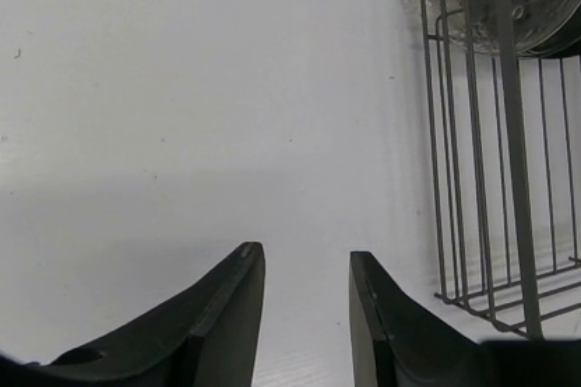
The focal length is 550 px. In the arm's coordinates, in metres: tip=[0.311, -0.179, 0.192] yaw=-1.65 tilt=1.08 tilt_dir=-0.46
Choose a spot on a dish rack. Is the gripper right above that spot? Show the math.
Dish rack: at (578, 185)
Where the gripper would land: (129, 248)
Gap right in the image ≈ 0.410 m
Gap up in the image ≈ 0.059 m
Image right, in the arm's axes = (cos(yaw), sin(yaw)) = (cos(-1.65), sin(-1.65)) = (-0.079, -0.997)
Image up, in the arm's axes = (-sin(yaw), cos(yaw)) = (0.997, -0.079)
Move = gap right * image right + gap up * image up = 0.410 * (-0.079, -0.997) + 0.059 * (0.997, -0.079) = (0.026, -0.413) m
Goal = tip + move = (0.311, -0.179) + (0.026, -0.413) = (0.337, -0.592) m
Length of the move = sqrt(0.026^2 + (-0.413)^2) = 0.414 m
Lined up (within 0.02 m)? 0.414 >= 0.02, so no
